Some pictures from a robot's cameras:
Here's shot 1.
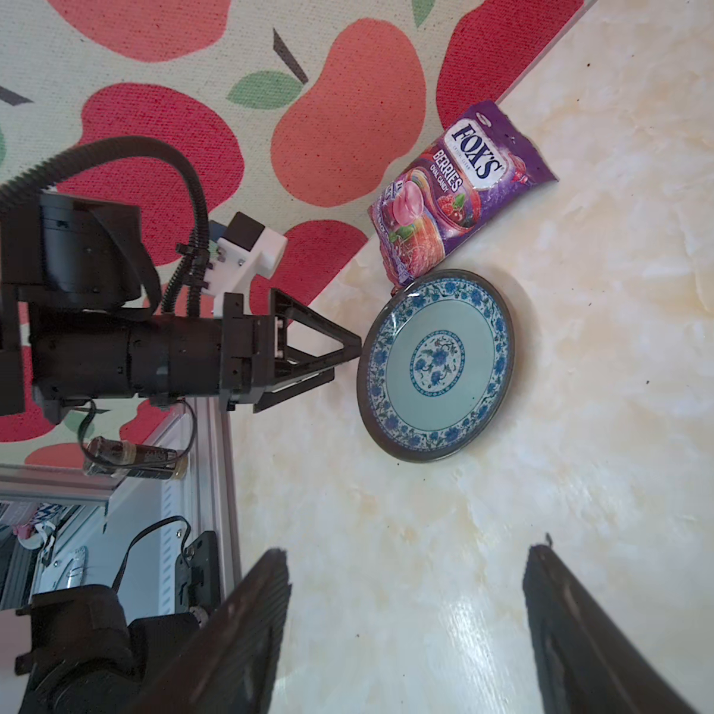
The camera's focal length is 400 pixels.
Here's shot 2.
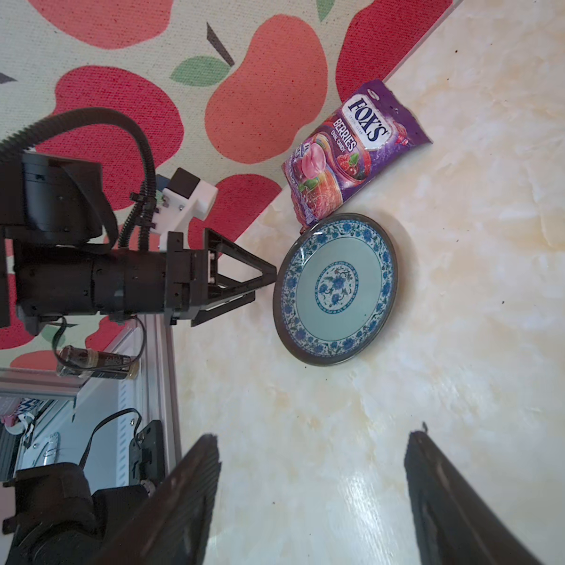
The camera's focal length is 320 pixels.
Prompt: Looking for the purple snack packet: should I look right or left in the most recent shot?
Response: right

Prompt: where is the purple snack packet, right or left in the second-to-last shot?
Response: right

